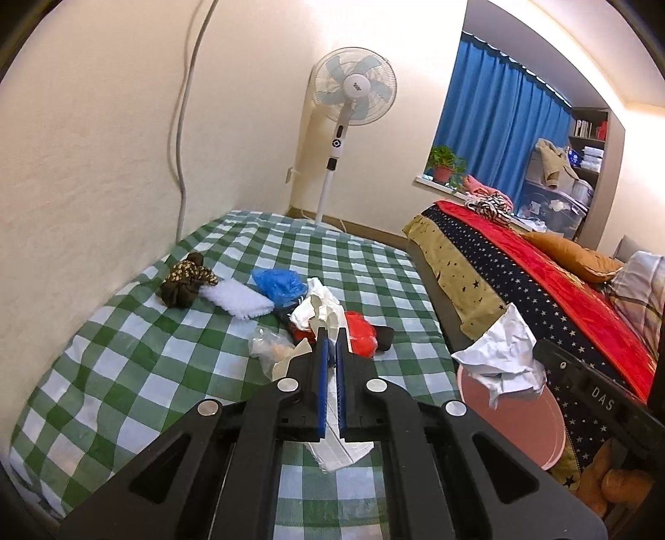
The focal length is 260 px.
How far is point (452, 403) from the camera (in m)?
0.07
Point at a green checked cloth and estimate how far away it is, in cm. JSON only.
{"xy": [141, 362], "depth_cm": 18.9}
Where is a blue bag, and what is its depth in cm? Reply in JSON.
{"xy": [282, 285], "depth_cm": 33.7}
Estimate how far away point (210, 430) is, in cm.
5.6
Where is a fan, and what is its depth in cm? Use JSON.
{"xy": [354, 79], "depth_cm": 95.3}
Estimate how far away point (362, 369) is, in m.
0.09
